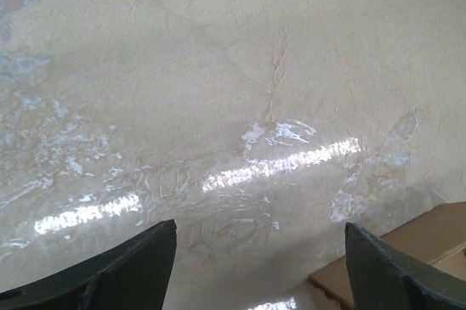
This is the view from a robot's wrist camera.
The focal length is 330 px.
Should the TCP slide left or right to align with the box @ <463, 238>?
right
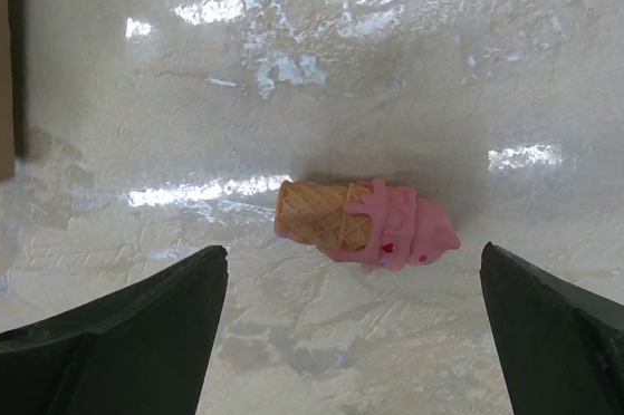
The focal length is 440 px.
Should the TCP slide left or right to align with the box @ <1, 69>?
left
